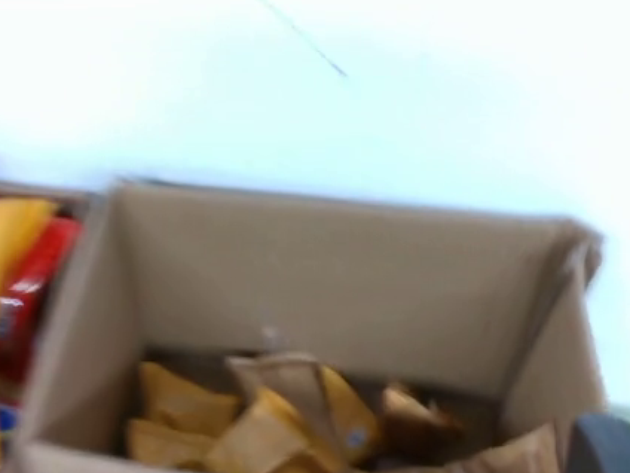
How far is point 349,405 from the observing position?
23.77 inches

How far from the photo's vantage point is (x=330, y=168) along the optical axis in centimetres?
50.8

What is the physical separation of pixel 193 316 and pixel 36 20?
0.761 feet

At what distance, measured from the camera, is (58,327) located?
1.518 ft

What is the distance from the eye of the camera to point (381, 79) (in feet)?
1.476

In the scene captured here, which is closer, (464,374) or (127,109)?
(127,109)

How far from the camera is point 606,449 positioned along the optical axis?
105 mm

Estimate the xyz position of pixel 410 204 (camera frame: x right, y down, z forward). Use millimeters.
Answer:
(55, -19, 525)

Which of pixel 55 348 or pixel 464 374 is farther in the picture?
pixel 464 374

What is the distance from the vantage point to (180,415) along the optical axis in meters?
0.583

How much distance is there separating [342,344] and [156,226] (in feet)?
0.510

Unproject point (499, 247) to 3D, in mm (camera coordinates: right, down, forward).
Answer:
(105, 6, 521)

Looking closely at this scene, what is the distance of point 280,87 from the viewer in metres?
0.463

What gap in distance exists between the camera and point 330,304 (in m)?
0.578

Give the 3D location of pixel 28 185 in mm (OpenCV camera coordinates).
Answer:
(-178, -32, 556)

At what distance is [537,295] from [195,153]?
0.219 metres

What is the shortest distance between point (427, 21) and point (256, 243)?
0.183m

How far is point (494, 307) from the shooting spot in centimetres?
56.1

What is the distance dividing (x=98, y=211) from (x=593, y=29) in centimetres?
27.9

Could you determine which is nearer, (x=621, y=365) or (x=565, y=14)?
(x=565, y=14)

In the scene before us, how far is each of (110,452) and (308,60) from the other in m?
0.274
